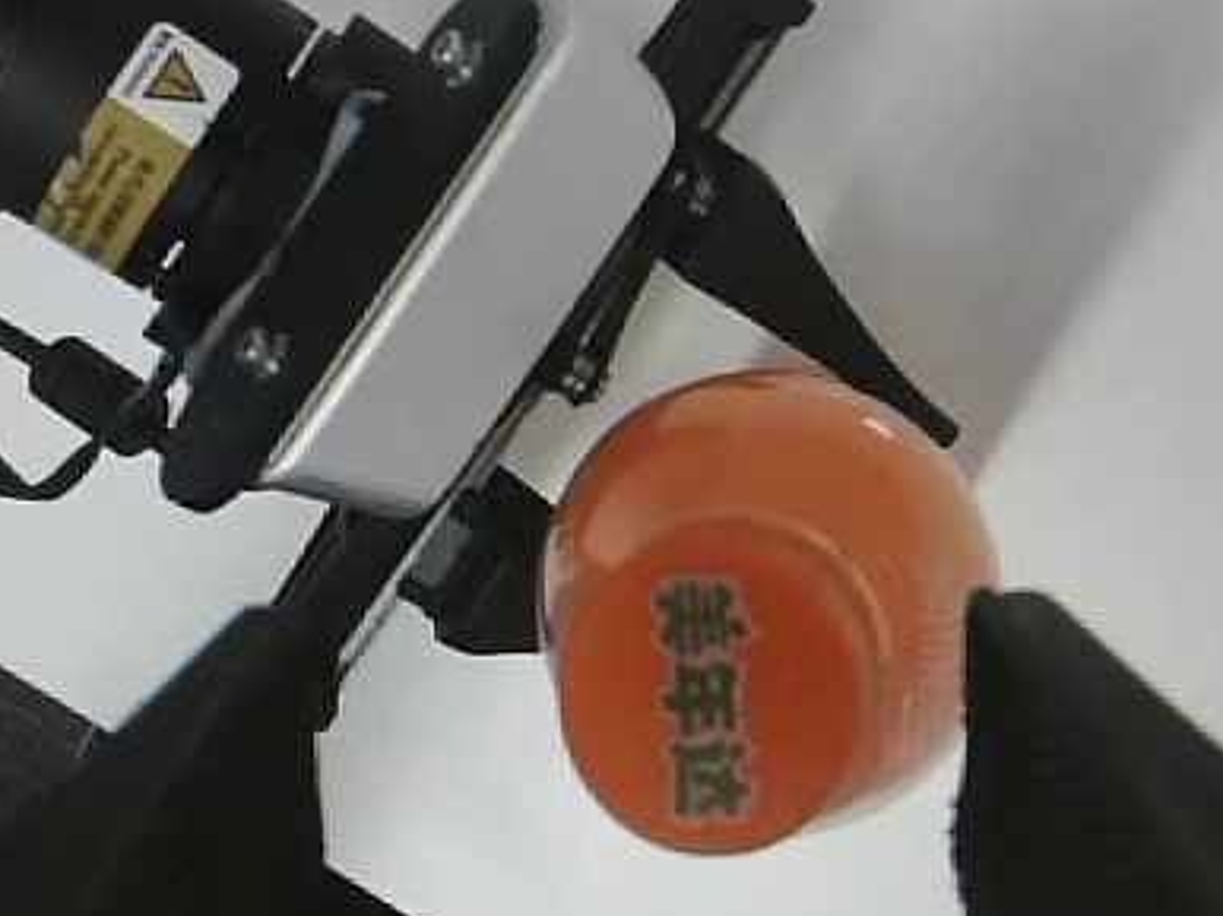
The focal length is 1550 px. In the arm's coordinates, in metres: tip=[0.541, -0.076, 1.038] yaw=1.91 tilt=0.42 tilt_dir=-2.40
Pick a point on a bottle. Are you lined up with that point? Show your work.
Bottle: at (765, 556)
Spot straight below the gripper: (673, 670)
Offset right in the image ≈ 0.007 m
Offset up in the image ≈ 0.009 m
Image right, in the arm's axes = (cos(yaw), sin(yaw)) = (cos(1.91), sin(1.91)) = (-0.333, 0.943)
Image up, in the arm's axes = (-sin(yaw), cos(yaw)) = (-0.943, -0.333)
Move = offset right · image right + offset up · image up = 0.007 · (-0.333, 0.943) + 0.009 · (-0.943, -0.333) = (-0.011, 0.004) m
Target = tip + move = (0.541, -0.076) + (-0.011, 0.004) = (0.530, -0.072) m
Distance to move = √((-0.011)² + 0.004²) = 0.012 m
Lined up (within 0.02 m)? 0.012 < 0.02, so yes
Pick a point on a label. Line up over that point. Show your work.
Label: at (175, 87)
Spot straight below the gripper: (673, 670)
Offset right in the image ≈ -0.090 m
Offset up in the image ≈ 0.068 m
Image right, in the arm's axes = (cos(yaw), sin(yaw)) = (cos(1.91), sin(1.91)) = (-0.333, 0.943)
Image up, in the arm's axes = (-sin(yaw), cos(yaw)) = (-0.943, -0.333)
Move = offset right · image right + offset up · image up = -0.090 · (-0.333, 0.943) + 0.068 · (-0.943, -0.333) = (-0.034, -0.108) m
Target = tip + move = (0.541, -0.076) + (-0.034, -0.108) = (0.507, -0.184) m
Distance to move = √((-0.034)² + (-0.108)²) = 0.113 m
Lined up before the move (within 0.02 m)? 0.113 ≥ 0.02, so no
